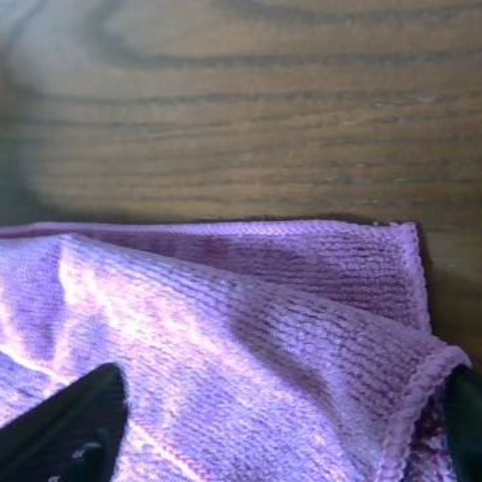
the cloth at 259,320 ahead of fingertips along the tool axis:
25 mm
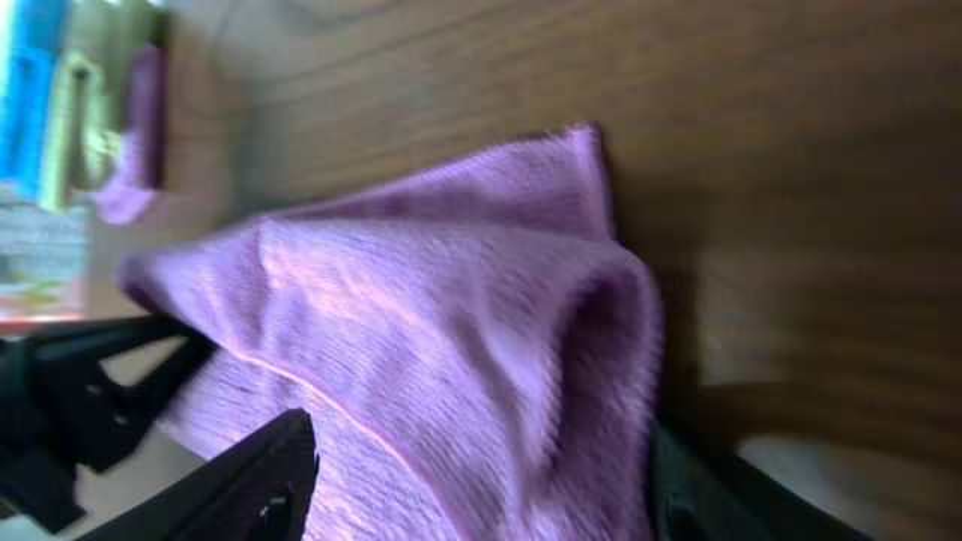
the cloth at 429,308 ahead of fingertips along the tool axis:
31 mm
